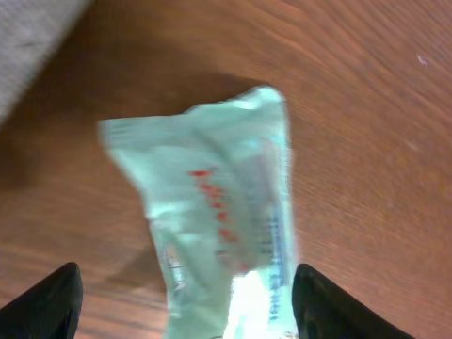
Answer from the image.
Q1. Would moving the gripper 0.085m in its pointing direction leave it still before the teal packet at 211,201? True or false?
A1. False

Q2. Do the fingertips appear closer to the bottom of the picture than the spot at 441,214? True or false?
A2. True.

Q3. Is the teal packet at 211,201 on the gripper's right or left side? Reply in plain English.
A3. To reach the teal packet at 211,201, the hand has to go right.

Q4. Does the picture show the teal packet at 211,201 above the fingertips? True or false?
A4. True.

